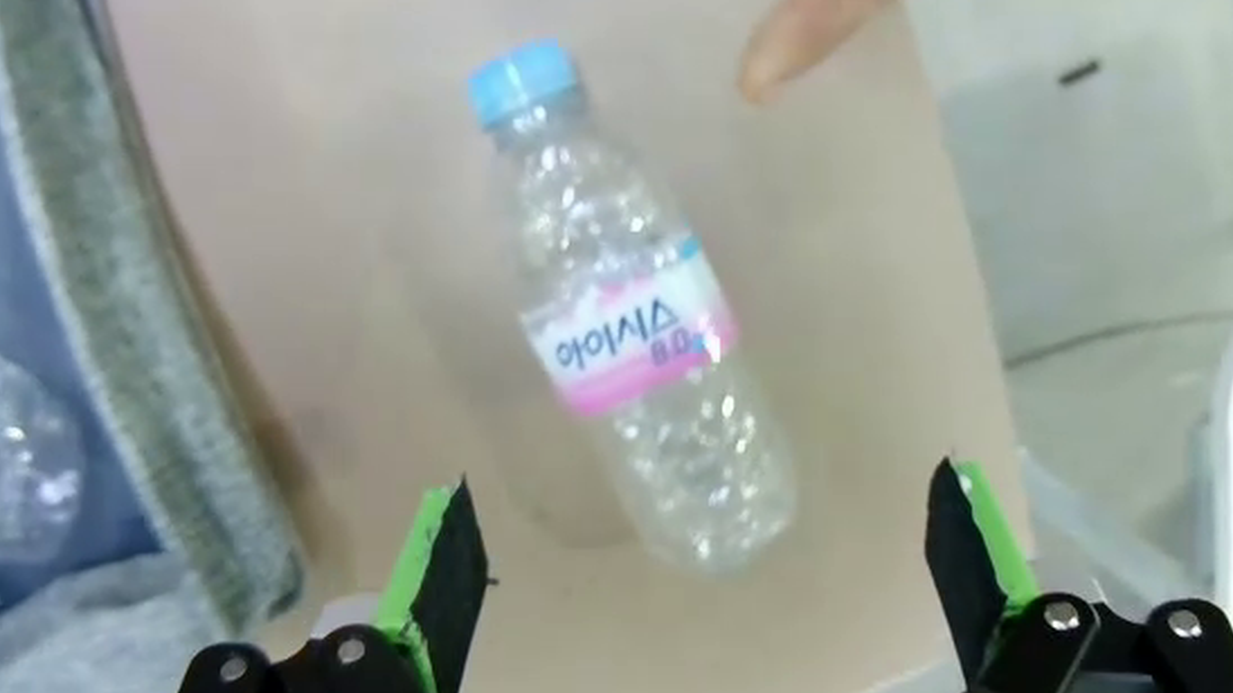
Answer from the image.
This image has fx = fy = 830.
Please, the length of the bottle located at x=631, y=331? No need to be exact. 167 mm.
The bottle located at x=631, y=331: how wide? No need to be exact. 56 mm.
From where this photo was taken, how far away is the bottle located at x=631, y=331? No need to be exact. 228 mm.
